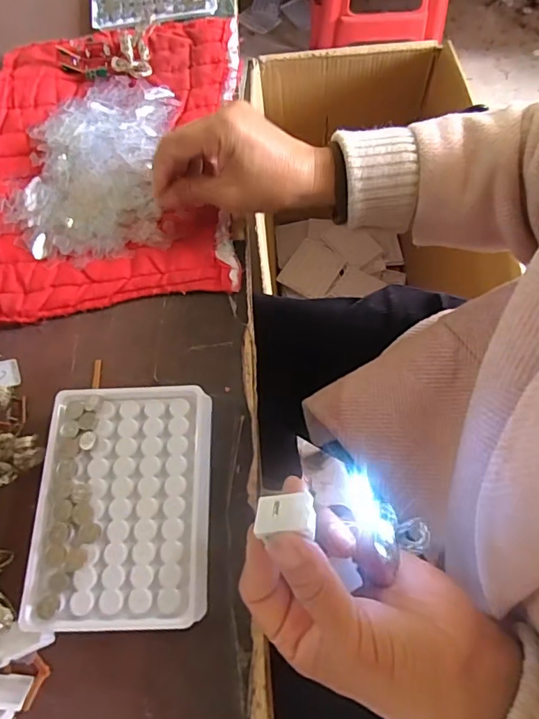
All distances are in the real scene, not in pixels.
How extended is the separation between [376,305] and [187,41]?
12.82 inches

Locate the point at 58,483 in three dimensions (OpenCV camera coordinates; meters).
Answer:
(-0.126, 0.072, 0.305)

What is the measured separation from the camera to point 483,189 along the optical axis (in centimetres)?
34.8

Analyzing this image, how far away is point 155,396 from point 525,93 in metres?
1.536

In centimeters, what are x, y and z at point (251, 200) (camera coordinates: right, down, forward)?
(-1.3, -11.7, 34.6)

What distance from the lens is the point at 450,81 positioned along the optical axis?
0.792m

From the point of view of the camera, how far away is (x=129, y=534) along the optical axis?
297mm

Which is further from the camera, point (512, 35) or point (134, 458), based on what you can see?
point (512, 35)

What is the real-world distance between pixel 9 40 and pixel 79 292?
0.327 meters

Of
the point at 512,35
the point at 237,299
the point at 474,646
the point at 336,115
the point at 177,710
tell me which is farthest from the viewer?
the point at 512,35

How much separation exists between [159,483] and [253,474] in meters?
0.062

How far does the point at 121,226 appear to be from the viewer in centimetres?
38.8

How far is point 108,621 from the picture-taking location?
0.284 meters

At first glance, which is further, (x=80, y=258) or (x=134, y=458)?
(x=80, y=258)

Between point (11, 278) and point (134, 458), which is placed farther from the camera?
point (11, 278)

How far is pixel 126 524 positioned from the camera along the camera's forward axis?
0.299 metres

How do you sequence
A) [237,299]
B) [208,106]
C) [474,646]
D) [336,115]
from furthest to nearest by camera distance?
[336,115] → [208,106] → [237,299] → [474,646]

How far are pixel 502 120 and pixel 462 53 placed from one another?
51.77 inches

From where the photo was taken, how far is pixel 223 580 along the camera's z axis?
0.317 metres

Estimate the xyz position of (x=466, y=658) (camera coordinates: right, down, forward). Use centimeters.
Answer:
(8.8, 13.2, 23.7)

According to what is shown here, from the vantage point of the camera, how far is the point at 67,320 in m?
0.372

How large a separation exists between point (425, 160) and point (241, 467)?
249 millimetres

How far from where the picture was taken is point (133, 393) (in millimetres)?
320
